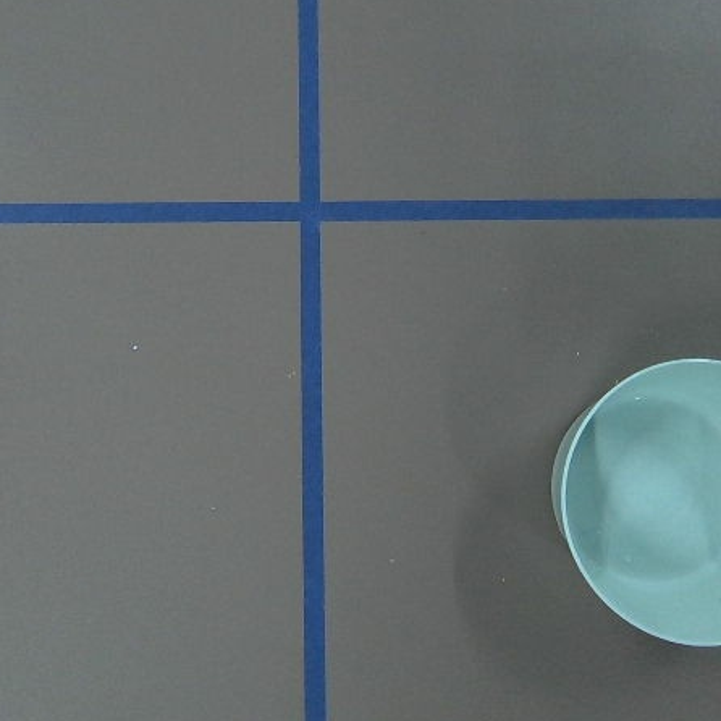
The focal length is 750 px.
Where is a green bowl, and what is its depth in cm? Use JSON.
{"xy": [678, 480], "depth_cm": 36.3}
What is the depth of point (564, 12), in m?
0.381
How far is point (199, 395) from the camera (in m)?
0.370
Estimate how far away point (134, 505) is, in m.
0.366
